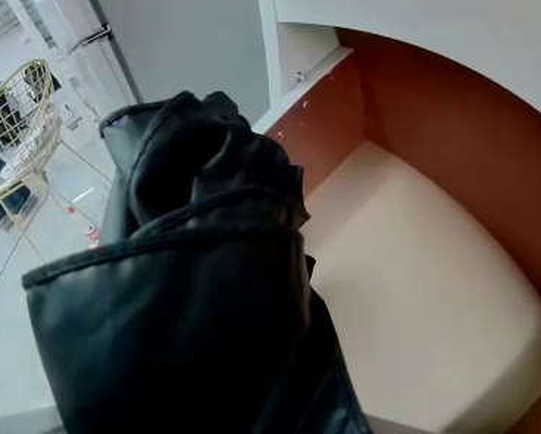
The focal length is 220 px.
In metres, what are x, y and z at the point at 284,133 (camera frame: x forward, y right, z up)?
(0.162, 0.011, 0.058)

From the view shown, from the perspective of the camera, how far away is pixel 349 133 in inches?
8.31

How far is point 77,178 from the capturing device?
106.3 cm

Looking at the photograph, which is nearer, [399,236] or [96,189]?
[399,236]

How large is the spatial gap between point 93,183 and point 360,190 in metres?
1.29

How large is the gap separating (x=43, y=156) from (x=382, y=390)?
0.97 metres

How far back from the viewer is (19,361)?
40.6 centimetres

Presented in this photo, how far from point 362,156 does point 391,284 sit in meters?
0.12

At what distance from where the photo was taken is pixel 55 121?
55.4 cm

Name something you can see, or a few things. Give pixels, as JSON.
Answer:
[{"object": "wire basket", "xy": [25, 125]}, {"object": "umbrella", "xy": [196, 333]}]

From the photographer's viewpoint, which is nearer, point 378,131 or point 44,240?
point 378,131

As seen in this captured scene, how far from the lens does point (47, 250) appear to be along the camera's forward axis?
786 millimetres

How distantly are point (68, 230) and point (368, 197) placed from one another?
122.8cm

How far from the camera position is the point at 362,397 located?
0.504 ft

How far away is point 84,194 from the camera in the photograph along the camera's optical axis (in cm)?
96.5

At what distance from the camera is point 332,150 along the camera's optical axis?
0.694ft

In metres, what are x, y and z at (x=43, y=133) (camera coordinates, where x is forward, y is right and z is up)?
(0.496, -0.677, 0.338)

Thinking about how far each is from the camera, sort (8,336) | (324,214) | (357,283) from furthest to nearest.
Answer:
(8,336) → (324,214) → (357,283)
